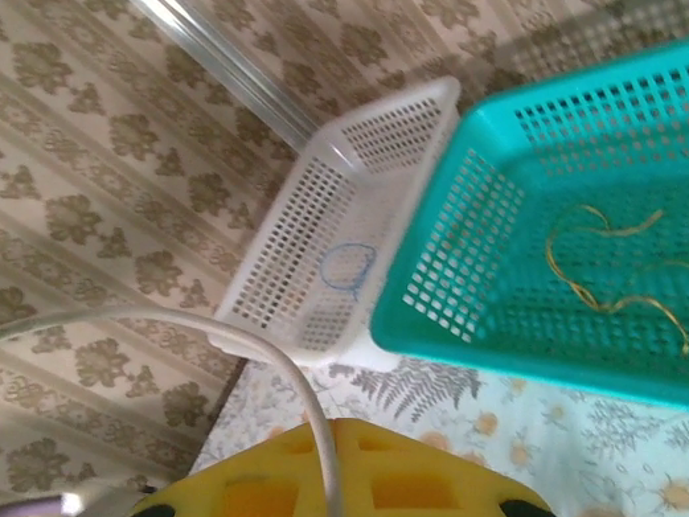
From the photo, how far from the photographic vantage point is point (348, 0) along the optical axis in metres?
0.602

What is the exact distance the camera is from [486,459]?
0.406 metres

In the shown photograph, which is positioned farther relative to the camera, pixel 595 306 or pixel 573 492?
pixel 595 306

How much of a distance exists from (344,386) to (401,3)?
0.431 m

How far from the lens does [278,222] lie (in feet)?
2.236

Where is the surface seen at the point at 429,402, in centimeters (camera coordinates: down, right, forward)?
(13.1, 7.7, 47.4)

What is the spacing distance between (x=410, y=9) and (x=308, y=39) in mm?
165

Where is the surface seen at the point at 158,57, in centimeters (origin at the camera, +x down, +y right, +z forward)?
(-28.9, -26.8, 72.5)

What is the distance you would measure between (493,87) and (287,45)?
0.291m

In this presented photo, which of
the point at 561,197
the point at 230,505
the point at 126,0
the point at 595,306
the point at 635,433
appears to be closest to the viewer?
the point at 230,505

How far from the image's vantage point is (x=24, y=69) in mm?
621

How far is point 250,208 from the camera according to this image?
0.819 m

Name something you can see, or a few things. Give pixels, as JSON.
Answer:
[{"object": "white cable", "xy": [299, 388]}]

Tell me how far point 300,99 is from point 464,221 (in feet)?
1.447

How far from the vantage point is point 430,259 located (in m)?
0.453

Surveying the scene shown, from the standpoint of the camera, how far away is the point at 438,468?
0.073 meters

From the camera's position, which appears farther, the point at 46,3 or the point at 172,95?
the point at 172,95

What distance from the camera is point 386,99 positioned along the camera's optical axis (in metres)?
0.637
